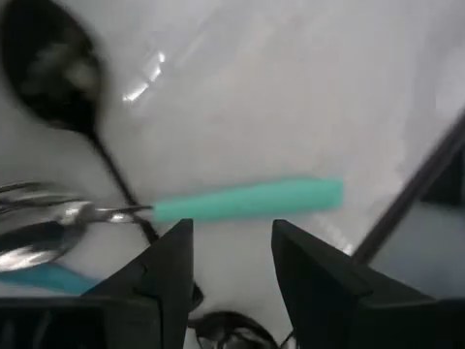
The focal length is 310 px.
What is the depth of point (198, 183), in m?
0.167
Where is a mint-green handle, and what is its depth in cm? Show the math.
Pixel: (244, 198)
Edges: (247, 185), (250, 217)
Apparent span = sqrt((250 - 247)^2 + (217 - 185)^2) = 32 px
Actual span: about 1.9 cm
Depth = focal length * actual span / apparent span = 310 * 1.9 / 32 = 18.4 cm
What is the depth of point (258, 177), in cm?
18.0
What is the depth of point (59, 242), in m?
0.148
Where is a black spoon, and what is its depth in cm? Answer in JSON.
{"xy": [48, 59], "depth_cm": 12.3}
